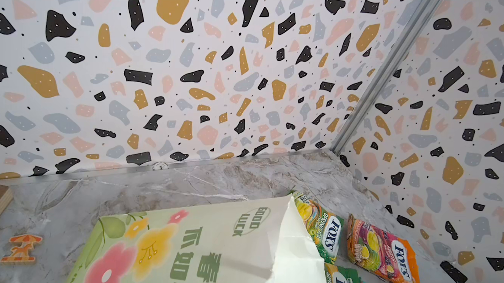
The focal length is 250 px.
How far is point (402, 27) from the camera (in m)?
0.663
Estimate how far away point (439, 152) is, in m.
0.654
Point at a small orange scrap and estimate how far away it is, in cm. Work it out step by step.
Pixel: (22, 250)
Edge pixels: (21, 235), (21, 263)
Size in pixels = 263 − 235 = 28 px
Actual size ≈ 4.3 cm
Depth = focal length × actual size / size in pixels = 250 × 4.3 / 28 = 38.4 cm
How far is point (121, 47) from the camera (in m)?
0.441
